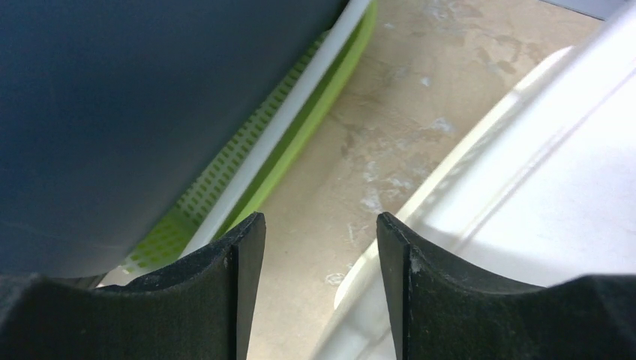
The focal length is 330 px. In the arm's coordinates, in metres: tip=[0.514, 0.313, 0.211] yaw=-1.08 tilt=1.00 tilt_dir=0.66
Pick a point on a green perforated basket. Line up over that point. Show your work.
Green perforated basket: at (157, 251)
Where the gripper would land: (371, 214)
Gap right in the image: about -0.196 m
Gap up in the image: about -0.034 m
Image right, in the arm's axes = (cos(yaw), sin(yaw)) = (cos(-1.08), sin(-1.08)) = (0.471, -0.882)
Image up, in the arm's axes = (-sin(yaw), cos(yaw)) = (0.882, 0.471)
Move = gap right * image right + gap up * image up = -0.196 * (0.471, -0.882) + (-0.034) * (0.882, 0.471) = (-0.122, 0.157) m
Goal = tip + move = (0.514, 0.313) + (-0.122, 0.157) = (0.392, 0.470) m
Distance to move = sqrt((-0.122)^2 + 0.157^2) = 0.199 m
Lined up before the move (within 0.02 m)? 0.199 >= 0.02, so no
